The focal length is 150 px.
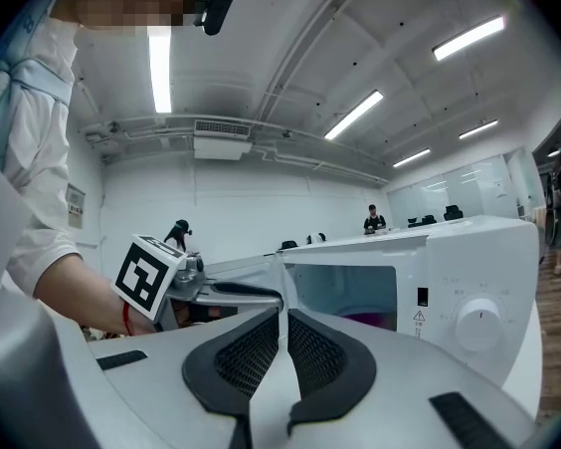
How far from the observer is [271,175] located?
3248 millimetres

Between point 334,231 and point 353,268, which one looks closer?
point 353,268

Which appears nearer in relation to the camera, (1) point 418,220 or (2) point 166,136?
(2) point 166,136

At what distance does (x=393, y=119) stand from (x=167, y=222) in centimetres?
566.5

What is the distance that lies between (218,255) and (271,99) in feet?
9.224

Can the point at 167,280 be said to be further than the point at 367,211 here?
No

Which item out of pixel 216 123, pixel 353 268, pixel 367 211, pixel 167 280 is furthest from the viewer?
pixel 367 211

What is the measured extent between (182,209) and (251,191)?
1333 mm

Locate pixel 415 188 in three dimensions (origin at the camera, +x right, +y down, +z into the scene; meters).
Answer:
(4.624, -1.302, 4.128)

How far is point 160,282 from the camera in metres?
0.118

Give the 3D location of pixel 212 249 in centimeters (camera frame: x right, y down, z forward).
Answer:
(-119.2, 42.6, 248.2)

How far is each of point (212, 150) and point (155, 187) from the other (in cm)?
121.1

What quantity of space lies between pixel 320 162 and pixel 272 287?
3389 mm

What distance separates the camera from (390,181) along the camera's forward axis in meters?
4.967

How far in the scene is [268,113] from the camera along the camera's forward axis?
8.099 feet

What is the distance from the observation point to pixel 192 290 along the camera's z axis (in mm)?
147

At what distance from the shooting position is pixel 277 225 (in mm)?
3077

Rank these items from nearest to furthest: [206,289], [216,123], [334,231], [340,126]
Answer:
1. [206,289]
2. [216,123]
3. [340,126]
4. [334,231]

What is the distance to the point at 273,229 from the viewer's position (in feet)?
9.907

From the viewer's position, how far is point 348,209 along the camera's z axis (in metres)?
4.103

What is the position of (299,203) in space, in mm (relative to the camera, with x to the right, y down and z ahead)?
(442, -480, 3421)

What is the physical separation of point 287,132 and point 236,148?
0.924 m

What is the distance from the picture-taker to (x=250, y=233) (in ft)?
9.228
